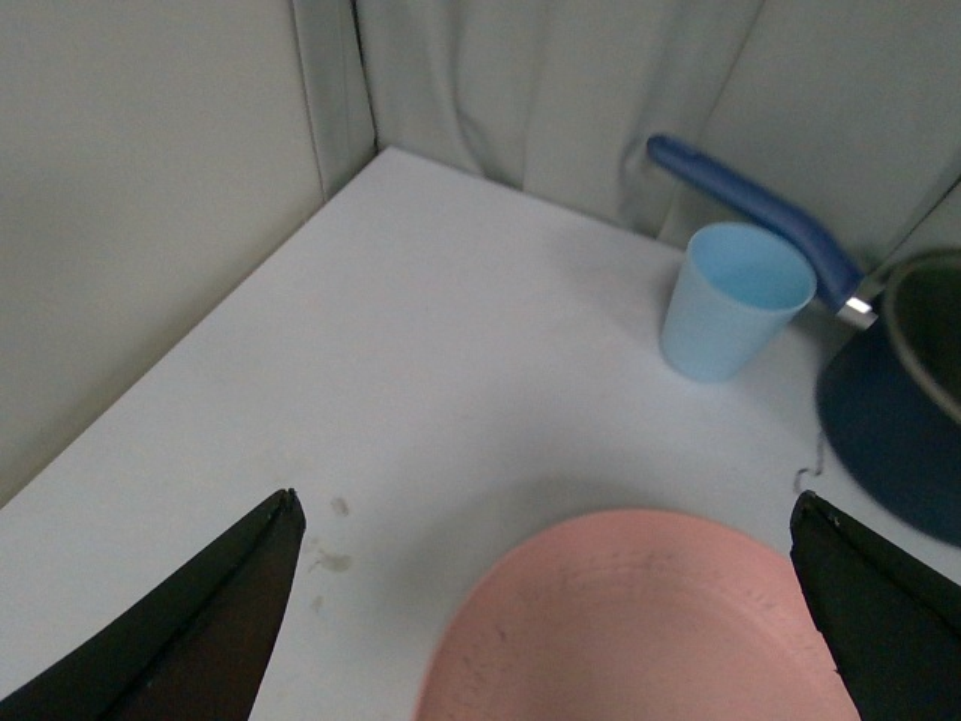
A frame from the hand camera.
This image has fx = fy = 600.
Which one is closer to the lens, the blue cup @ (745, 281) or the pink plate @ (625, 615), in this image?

pink plate

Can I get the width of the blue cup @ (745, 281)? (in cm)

7.1

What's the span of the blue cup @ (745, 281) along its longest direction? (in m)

0.102

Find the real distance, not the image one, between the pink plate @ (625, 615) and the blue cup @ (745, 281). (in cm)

22.6

